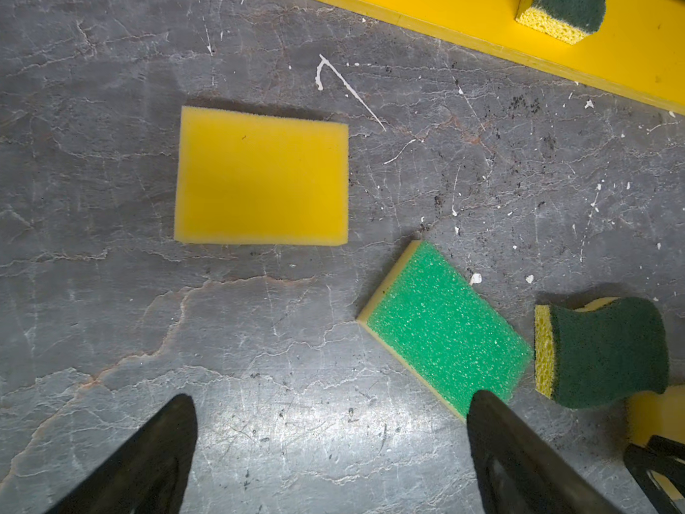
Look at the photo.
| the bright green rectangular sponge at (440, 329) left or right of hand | right |
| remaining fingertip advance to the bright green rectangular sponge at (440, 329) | 11cm |
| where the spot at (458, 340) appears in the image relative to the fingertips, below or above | above |
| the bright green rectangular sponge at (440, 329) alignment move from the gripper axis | right: 8cm, down: 7cm |
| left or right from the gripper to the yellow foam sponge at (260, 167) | left |
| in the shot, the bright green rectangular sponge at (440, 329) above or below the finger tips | above |
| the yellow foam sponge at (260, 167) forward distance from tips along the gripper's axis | 13cm |
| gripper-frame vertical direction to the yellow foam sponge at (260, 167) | up |
